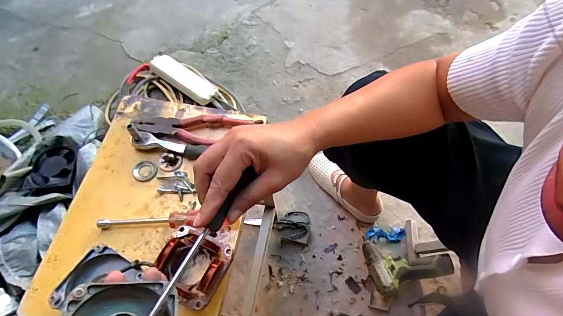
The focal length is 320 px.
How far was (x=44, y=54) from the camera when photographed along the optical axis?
1213mm

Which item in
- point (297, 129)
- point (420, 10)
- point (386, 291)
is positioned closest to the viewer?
point (297, 129)

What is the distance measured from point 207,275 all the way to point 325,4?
3.905 ft

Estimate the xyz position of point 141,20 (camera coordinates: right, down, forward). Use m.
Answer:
(-0.511, -0.506, 1.274)

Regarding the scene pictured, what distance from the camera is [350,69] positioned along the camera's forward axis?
112.3 cm

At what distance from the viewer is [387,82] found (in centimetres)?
39.1

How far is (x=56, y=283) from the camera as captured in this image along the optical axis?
1.336 feet

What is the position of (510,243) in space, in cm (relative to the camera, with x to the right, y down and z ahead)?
(21.1, 7.9, 27.2)

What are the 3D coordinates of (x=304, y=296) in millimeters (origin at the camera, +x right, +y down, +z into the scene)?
(59, 351, 786)

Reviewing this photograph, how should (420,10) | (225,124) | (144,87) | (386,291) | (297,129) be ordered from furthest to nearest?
(420,10)
(144,87)
(386,291)
(225,124)
(297,129)

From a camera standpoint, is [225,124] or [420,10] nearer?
[225,124]

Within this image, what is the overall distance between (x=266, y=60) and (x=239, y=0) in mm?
355

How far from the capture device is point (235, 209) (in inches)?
12.64

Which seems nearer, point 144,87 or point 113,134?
point 113,134

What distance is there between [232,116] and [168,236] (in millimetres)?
199

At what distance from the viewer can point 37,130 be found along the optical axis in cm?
104.1

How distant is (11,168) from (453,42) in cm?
138.7

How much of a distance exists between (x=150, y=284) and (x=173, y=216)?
0.148m

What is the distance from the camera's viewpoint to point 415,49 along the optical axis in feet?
3.748

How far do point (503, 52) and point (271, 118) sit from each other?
81.2 centimetres

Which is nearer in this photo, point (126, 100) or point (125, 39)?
point (126, 100)

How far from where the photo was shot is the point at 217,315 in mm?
383

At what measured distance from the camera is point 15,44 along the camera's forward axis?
122.3 centimetres
